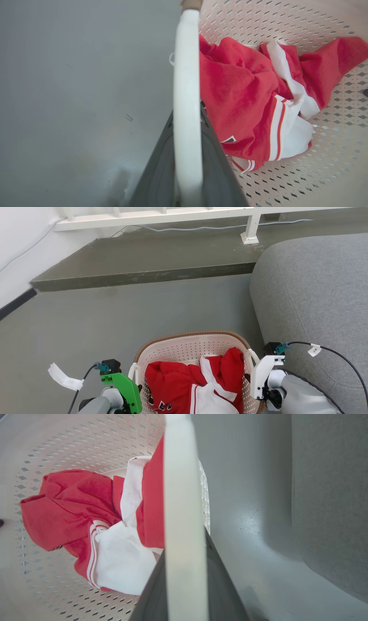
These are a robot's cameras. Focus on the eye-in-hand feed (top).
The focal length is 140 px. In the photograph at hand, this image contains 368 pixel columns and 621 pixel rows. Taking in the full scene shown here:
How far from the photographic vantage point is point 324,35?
0.573 feet

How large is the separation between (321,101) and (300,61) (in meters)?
0.062

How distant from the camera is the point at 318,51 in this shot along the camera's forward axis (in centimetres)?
18.0

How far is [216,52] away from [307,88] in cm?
14.6

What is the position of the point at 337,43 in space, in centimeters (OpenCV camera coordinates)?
(19.8, -7.2, 16.8)

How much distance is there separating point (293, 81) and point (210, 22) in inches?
5.23

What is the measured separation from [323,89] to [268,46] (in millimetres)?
90

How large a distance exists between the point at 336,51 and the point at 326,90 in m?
0.053

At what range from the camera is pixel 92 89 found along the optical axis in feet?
0.704

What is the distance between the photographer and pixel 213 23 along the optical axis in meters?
0.153

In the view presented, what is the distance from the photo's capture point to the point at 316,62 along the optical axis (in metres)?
0.178

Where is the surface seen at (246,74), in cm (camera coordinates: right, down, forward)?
(5.5, -2.1, 12.1)

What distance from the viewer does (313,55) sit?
0.602 ft

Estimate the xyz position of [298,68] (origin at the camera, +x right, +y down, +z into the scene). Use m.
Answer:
(0.158, -0.042, 0.188)

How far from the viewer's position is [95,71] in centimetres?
21.7

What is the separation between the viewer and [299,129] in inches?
7.30

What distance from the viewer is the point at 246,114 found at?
0.407 feet
